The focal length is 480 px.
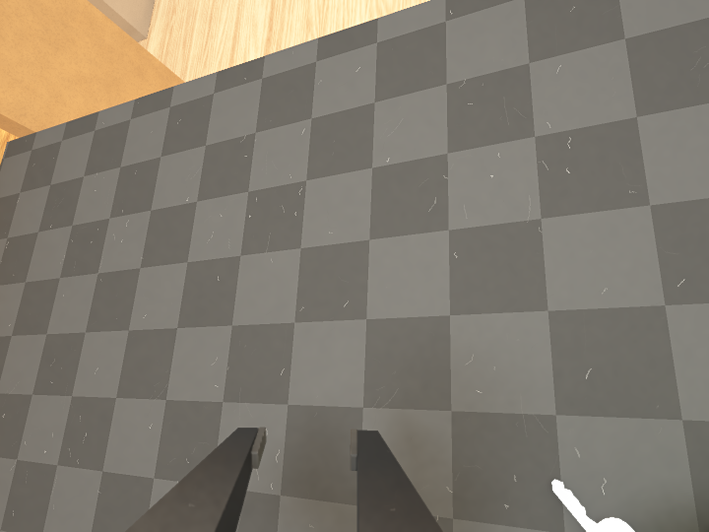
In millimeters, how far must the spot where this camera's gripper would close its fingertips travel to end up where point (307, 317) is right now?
158

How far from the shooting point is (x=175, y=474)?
0.331m

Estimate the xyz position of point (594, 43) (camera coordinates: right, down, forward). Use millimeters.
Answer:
(144, -134, 289)

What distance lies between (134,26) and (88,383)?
5.390ft

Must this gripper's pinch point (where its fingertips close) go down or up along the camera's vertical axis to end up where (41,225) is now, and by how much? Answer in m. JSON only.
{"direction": "up", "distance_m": 0.100}

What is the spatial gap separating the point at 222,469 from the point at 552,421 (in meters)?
0.173

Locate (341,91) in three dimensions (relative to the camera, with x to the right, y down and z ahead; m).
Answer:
(-0.010, -0.134, 0.367)

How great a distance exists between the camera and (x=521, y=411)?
24.9 centimetres

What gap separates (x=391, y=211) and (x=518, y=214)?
0.081 metres

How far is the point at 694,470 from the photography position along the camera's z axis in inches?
8.33

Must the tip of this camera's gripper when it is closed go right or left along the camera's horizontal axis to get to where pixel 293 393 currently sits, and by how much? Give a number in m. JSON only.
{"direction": "left", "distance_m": 0.023}

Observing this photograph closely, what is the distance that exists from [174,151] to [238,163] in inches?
3.19

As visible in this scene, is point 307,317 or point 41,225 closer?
point 307,317

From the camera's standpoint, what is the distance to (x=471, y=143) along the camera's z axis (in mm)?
306

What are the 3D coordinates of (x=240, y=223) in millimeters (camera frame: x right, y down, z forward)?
(-88, -33, 373)

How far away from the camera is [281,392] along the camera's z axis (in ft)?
1.030

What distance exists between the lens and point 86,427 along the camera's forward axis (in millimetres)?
382

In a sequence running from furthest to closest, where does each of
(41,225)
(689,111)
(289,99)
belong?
(41,225) → (289,99) → (689,111)

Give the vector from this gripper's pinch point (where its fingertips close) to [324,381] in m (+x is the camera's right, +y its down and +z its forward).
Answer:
(-0.003, 0.015, 0.137)

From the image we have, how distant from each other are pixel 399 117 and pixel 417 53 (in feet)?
0.170

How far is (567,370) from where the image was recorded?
24.5 centimetres

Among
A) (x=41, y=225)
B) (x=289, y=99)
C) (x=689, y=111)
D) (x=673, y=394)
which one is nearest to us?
(x=673, y=394)

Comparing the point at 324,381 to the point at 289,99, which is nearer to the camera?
the point at 324,381

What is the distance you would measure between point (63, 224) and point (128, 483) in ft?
0.879

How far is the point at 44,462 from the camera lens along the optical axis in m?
0.391

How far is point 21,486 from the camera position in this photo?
1.295 ft
